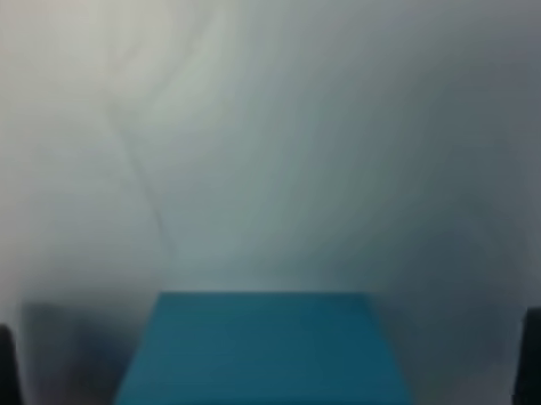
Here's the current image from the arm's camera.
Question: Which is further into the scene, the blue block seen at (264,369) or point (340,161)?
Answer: Point (340,161) is deeper.

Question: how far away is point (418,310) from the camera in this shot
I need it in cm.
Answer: It's roughly 13.3 centimetres from the lens.

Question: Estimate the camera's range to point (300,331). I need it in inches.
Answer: I'd say 4.6 inches.

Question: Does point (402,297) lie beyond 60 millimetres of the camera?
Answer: Yes.

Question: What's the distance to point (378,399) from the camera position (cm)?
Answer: Approximately 9.7 centimetres.

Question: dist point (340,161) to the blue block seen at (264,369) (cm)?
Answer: They're about 4.2 centimetres apart.

